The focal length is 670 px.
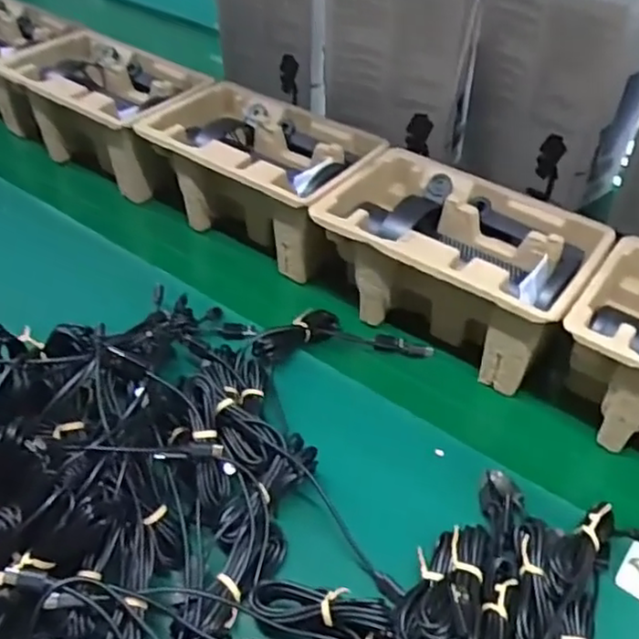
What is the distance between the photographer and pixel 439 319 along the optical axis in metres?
0.611

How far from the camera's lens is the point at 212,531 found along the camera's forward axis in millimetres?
447

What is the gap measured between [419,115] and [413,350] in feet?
0.950

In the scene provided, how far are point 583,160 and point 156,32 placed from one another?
0.865 meters

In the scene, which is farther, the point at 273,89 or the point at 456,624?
the point at 273,89

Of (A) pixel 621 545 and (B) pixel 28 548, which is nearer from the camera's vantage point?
(B) pixel 28 548

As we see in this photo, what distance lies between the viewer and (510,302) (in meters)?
0.508

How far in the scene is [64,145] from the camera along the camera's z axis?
0.791m

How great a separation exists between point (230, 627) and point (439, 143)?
546 millimetres

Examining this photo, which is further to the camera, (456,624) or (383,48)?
(383,48)

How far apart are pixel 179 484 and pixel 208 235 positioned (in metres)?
0.348

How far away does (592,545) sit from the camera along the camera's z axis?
437 millimetres

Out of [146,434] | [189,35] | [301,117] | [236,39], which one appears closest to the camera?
[146,434]

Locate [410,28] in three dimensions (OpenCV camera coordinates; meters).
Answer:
(0.094, -0.301, 0.697)

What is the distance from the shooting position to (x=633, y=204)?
737 mm

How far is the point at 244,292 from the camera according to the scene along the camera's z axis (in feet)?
2.478

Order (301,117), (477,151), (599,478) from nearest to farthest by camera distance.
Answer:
1. (599,478)
2. (301,117)
3. (477,151)

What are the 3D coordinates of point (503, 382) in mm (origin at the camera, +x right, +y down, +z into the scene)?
(156, 54, 570)

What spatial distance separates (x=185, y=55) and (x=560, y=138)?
751 millimetres

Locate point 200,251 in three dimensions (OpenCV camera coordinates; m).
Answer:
(-0.134, -0.076, 0.756)

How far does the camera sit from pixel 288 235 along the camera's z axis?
2.110ft

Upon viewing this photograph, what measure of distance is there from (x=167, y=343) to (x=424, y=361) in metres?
0.228

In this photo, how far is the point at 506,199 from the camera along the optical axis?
616mm
